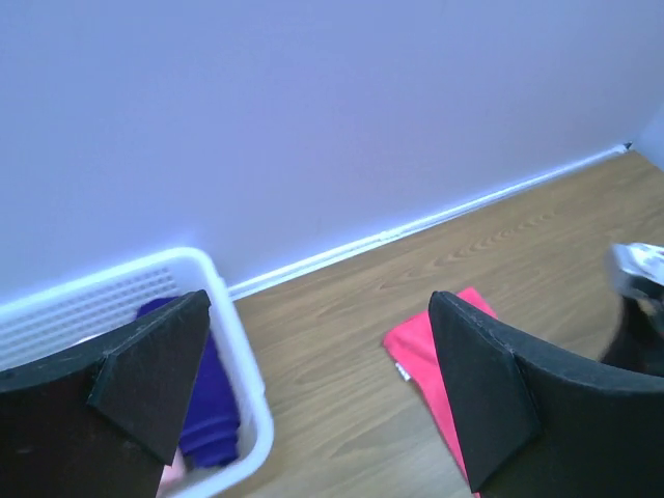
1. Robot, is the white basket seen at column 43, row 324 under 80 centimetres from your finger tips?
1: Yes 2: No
1
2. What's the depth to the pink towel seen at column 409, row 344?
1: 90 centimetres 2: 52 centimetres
2
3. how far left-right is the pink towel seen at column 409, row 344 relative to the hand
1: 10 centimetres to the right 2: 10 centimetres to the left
1
